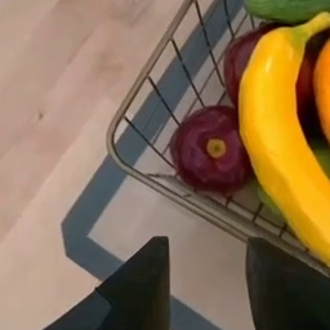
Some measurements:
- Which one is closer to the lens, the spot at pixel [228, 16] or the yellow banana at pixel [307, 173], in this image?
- The yellow banana at pixel [307, 173]
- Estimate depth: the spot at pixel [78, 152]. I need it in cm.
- 38 centimetres
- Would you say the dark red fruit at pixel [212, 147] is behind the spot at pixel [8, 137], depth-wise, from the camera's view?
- No
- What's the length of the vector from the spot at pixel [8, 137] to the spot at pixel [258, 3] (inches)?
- 10 inches
